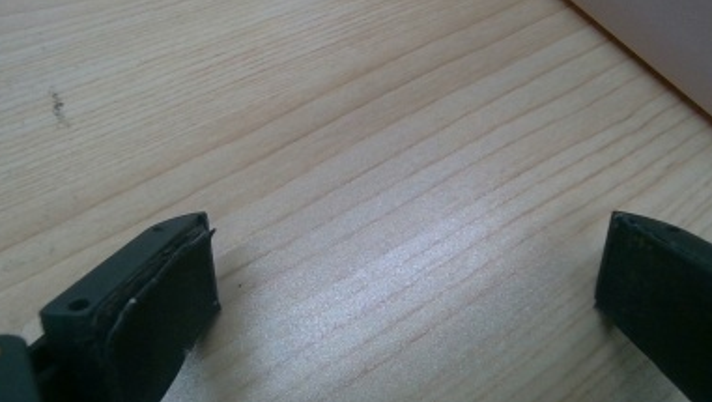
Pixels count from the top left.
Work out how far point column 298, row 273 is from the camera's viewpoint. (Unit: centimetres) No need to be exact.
Point column 298, row 273 sits about 10cm away.

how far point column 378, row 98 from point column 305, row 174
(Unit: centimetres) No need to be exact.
I get 4cm.

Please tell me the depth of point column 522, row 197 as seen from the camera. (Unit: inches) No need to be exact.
Close to 4in.

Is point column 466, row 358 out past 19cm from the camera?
no

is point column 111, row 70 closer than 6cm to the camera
no

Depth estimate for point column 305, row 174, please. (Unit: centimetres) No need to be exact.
Somewhere near 12cm.

